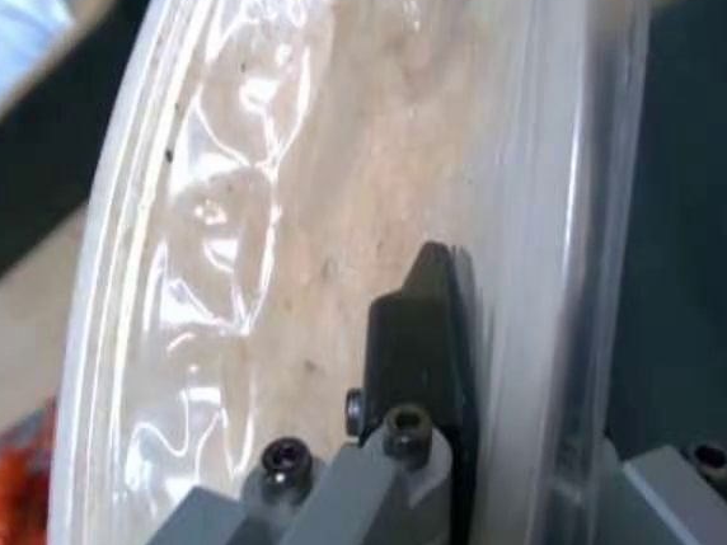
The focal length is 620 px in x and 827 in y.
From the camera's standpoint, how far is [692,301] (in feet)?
0.565

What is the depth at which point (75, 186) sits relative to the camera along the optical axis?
1.561 feet

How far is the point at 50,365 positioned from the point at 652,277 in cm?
35.4

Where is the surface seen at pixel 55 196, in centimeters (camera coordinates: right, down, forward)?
(-23.1, -4.3, 47.8)

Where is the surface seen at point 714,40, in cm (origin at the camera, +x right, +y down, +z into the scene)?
(12.1, -6.0, 20.3)

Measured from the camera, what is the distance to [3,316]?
1.558ft

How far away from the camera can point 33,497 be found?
0.959 feet

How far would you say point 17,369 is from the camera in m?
0.421

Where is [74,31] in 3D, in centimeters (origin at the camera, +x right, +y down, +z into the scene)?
(-18.8, -11.9, 41.3)

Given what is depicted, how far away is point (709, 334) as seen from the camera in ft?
0.543

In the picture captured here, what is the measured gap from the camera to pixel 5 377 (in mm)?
425

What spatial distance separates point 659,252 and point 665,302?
0.014 metres

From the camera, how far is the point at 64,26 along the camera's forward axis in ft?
1.456

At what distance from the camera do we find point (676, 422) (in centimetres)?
16.2
